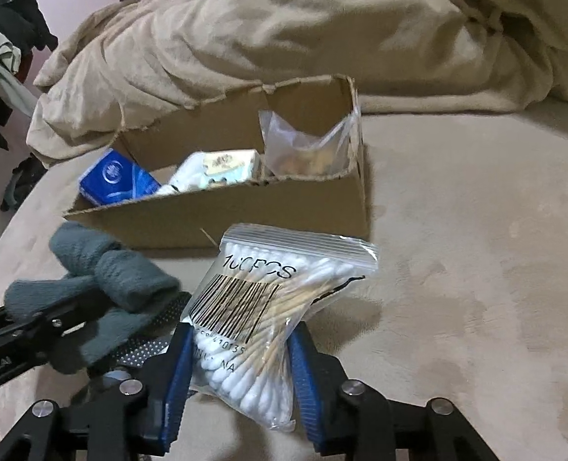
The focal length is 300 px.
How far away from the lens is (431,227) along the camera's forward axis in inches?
7.70

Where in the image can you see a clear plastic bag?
[310, 145]

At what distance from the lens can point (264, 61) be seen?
0.969 feet

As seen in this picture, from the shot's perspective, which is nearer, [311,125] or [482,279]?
[482,279]

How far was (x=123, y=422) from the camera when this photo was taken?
5.2 centimetres

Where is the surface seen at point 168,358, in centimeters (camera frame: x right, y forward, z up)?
(-3.6, 8.6, -4.1)

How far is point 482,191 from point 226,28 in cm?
30.6

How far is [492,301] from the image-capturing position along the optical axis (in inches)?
5.90

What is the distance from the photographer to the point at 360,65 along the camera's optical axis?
269 mm

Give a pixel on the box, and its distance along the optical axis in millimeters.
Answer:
[246,214], 188 millimeters

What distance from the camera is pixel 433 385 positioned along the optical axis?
0.133 meters

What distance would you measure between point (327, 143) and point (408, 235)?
82mm

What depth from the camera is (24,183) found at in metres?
1.067

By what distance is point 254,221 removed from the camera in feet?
0.634

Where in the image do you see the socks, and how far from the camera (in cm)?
(117, 283), 15.4 cm

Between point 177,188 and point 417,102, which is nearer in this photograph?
point 177,188

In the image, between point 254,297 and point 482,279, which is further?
point 482,279

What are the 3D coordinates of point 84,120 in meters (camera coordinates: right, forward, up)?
(-0.347, 0.433, 0.208)

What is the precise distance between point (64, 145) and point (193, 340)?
25.43 inches

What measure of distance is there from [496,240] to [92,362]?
0.267 m
